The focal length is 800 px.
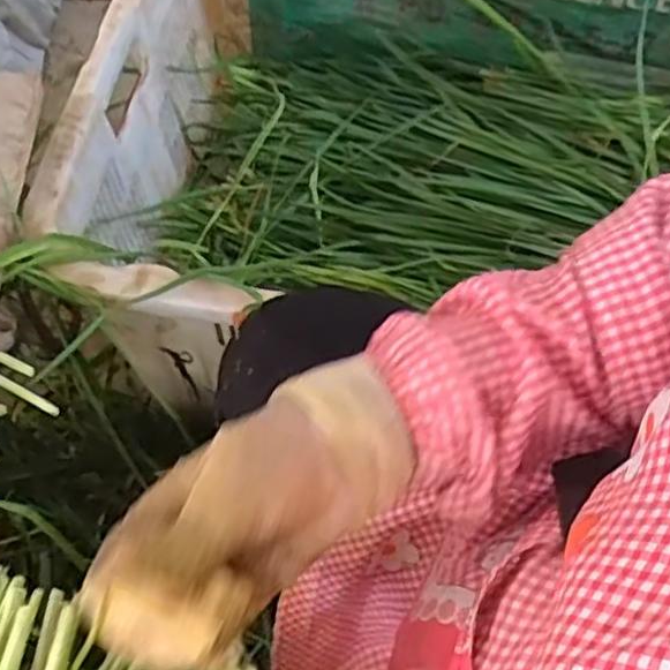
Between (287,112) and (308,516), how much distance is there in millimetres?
622

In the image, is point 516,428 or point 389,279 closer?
point 516,428

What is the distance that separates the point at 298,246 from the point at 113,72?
0.21 metres

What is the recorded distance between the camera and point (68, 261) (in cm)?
56.3

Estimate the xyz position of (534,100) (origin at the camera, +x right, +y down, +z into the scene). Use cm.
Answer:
(21.0, -24.3, 83.5)

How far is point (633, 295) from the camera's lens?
0.33 m

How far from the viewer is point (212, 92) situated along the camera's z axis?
87.4cm

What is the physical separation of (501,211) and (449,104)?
0.16 metres

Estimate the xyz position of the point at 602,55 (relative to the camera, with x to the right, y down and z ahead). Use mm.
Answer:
(282, -292, 840)

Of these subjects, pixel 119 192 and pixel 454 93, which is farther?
pixel 454 93

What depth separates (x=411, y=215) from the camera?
0.75m

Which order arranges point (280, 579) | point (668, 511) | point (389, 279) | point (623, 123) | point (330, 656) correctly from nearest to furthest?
point (668, 511) → point (280, 579) → point (330, 656) → point (389, 279) → point (623, 123)

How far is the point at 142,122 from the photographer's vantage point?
74.8 cm

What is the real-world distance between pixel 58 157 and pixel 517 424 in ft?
1.42

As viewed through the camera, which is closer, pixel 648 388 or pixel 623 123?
pixel 648 388

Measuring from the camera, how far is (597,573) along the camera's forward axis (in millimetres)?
228

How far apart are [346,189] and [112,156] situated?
21.8 cm

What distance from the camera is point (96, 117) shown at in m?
0.65

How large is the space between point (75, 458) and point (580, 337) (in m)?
0.58

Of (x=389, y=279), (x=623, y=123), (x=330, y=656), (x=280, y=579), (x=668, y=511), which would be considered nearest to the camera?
(x=668, y=511)

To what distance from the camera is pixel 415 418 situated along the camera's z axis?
1.061 feet

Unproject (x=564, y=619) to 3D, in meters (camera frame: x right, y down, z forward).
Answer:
(0.067, 0.083, 0.222)

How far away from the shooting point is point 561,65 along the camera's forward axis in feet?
2.77
